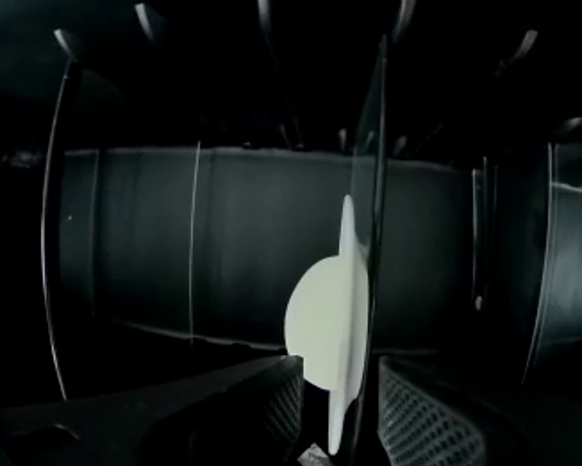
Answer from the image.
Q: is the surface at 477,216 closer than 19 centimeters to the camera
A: no
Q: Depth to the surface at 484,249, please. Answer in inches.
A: About 12.4 inches.
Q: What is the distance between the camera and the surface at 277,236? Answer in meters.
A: Around 0.385 meters.
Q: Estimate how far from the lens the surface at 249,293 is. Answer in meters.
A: 0.393 meters from the camera.
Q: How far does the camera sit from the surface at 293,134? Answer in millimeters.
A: Around 320 millimeters.
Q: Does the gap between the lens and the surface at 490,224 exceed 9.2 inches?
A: yes
